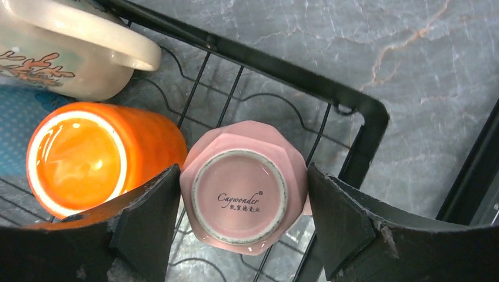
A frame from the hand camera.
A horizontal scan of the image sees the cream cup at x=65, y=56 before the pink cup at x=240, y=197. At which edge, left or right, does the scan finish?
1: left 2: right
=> 2
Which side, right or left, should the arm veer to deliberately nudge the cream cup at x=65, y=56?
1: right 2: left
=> 2
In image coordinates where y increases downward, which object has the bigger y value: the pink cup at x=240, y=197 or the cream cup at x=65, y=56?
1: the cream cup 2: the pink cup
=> 2
